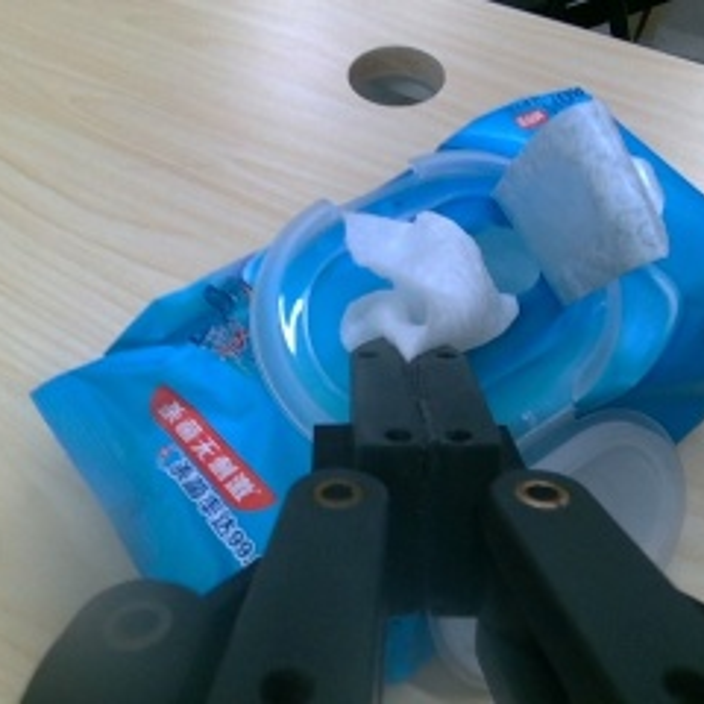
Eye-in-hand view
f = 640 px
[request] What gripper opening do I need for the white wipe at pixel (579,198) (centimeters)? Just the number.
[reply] 3
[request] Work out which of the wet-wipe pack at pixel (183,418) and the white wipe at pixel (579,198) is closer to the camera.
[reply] white wipe
